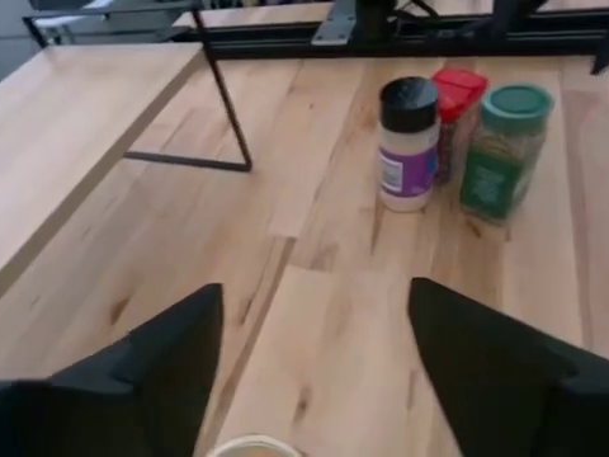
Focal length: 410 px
**Question:** Does point column 553, row 94 sit beyond the 200 mm mark from the camera? True or false?
**Answer:** True.

**Question:** Could you estimate how far point column 340, row 85 is from the camera?
**Answer:** 542 mm.

**Question:** Let me know the depth of point column 590, row 300.
**Answer:** 306 mm.

**Question:** Say the depth of point column 100, row 78.
**Answer:** 341 mm.

